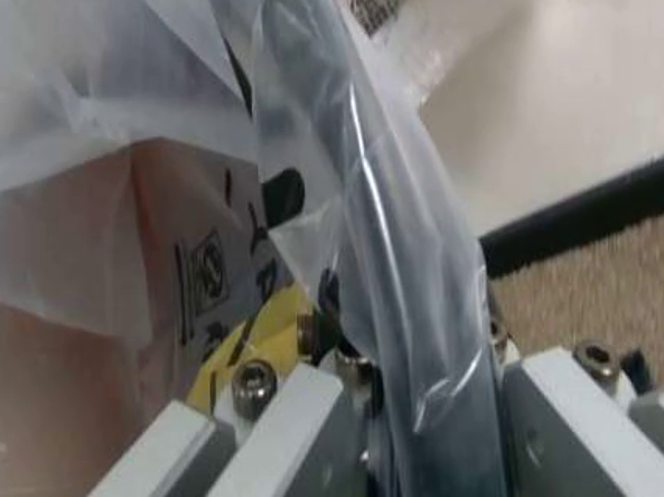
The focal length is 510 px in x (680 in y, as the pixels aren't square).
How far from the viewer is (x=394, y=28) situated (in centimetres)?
35.7

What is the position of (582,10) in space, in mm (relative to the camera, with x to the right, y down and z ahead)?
(190, -136, 374)

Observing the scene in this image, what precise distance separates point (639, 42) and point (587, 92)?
4.6 cm

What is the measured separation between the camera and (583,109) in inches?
16.54

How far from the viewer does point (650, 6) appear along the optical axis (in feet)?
1.202

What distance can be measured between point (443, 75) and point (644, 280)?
0.757 feet

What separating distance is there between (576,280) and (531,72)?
0.164 m

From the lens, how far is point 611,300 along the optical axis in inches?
17.79

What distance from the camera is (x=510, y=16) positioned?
376 millimetres

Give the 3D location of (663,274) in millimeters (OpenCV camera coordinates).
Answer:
(286, 16, 436)

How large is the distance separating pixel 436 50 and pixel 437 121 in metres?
0.072

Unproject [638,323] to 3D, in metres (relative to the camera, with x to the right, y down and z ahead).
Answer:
(0.260, 0.048, 0.431)

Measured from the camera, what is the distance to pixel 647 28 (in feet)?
1.233

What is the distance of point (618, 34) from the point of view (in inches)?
15.04

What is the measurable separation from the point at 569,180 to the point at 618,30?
0.112 metres

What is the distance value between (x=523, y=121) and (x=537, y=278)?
132 millimetres

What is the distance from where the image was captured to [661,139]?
16.70 inches

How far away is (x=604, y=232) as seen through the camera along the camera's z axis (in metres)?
0.476
